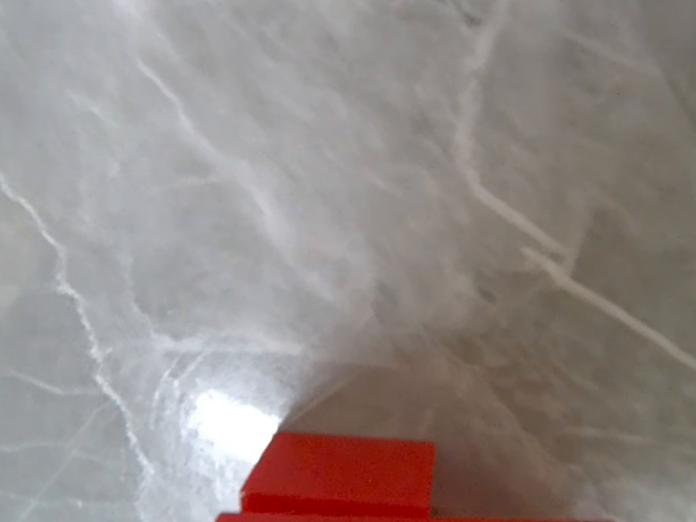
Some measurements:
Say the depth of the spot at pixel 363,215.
0.108 m
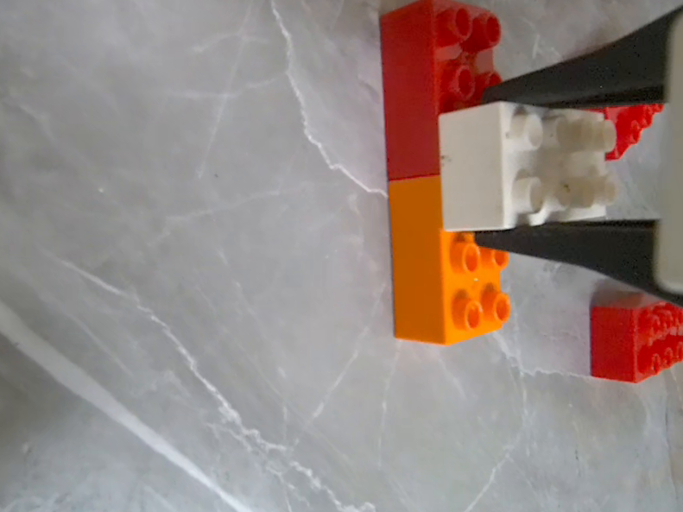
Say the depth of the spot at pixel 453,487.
0.221 m
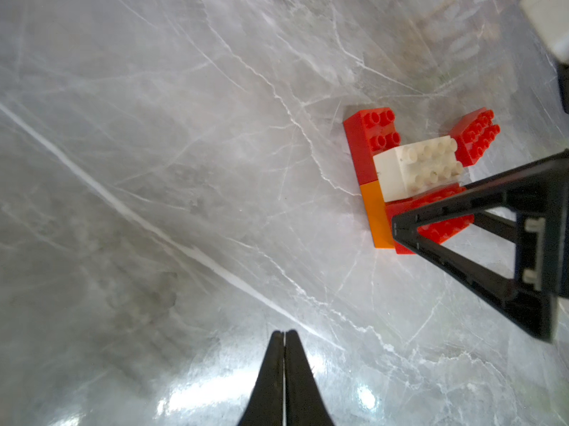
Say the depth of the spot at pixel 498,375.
0.244 m
